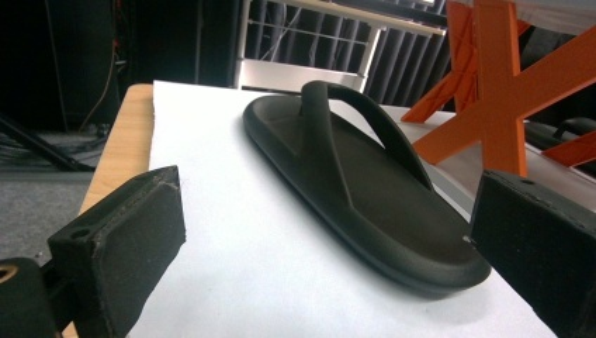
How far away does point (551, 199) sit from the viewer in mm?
72

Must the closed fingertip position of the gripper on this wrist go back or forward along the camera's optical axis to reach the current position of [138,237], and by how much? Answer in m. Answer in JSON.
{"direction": "back", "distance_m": 0.044}

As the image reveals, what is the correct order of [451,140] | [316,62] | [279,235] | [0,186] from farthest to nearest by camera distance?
[316,62], [0,186], [451,140], [279,235]

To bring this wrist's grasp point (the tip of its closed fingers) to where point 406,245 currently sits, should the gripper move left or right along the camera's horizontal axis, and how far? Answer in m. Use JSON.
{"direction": "right", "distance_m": 0.051}

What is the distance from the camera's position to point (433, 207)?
0.214 meters

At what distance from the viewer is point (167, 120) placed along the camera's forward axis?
0.307 m

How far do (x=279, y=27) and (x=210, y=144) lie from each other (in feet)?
5.633

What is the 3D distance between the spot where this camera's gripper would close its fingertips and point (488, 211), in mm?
52

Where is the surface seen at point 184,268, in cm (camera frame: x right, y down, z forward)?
(-6.0, 5.2, 16.2)

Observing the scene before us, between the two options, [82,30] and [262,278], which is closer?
[262,278]

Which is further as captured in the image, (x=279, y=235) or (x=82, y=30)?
(x=82, y=30)

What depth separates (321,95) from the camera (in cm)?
26.6

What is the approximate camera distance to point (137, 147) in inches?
11.14

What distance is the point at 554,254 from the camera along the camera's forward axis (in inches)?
2.62

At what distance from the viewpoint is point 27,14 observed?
93.1 centimetres

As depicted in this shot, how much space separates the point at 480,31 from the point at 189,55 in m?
1.456

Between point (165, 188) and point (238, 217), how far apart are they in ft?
0.412

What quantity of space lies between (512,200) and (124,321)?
0.316ft

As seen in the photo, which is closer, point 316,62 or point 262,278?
point 262,278

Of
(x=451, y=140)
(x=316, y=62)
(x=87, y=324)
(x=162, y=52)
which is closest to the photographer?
(x=87, y=324)

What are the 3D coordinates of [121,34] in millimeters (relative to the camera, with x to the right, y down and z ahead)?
(-814, -621, 1396)

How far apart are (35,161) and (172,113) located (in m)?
1.193

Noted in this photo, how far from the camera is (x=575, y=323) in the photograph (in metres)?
0.062

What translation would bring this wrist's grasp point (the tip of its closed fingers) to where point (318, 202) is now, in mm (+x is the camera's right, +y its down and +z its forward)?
(4, 14, 91)

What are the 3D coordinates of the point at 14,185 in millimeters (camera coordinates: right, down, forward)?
(-967, 54, 1033)

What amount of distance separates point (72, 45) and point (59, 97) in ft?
0.617

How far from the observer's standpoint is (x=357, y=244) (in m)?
0.180
